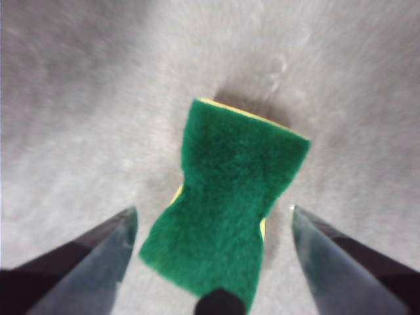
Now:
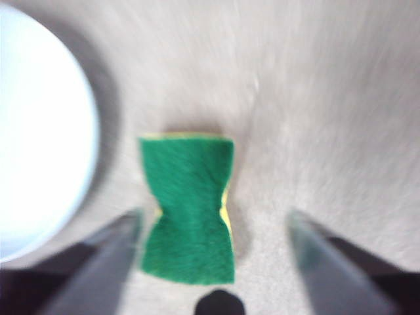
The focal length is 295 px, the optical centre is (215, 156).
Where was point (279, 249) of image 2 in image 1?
[291, 267]
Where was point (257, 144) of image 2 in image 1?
hidden
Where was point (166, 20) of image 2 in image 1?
out of view
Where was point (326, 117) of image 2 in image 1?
[366, 116]
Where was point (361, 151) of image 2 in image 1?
[404, 161]
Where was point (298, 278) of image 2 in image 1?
[309, 303]
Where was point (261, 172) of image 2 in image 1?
hidden
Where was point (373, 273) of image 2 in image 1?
on the gripper
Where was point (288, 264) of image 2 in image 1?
[299, 286]
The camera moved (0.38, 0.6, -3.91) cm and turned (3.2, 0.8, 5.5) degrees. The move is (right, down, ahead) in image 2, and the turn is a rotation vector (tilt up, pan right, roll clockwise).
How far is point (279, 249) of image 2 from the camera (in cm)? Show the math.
Match in image 1: (291, 267)
Lens distortion: small
Corrected for the turn = (291, 267) rotated by (-3.2, -0.8, -5.5) degrees = (300, 278)
Parallax in y = 278 - 249 = 29 px
Pixels from centre = 278 - 156 = 122 px
Depth = (focal length · move down - pixels from centre · move ahead) / parallax = (295 · 0.6 - 122 · (-3.91)) / 29 = (177 - (-477.02)) / 29 = 654.02 / 29 = 22.6 cm
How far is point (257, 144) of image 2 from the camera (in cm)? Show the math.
Match in image 1: hidden, so can't triangulate
Depth by eye ≈ 22.7 cm
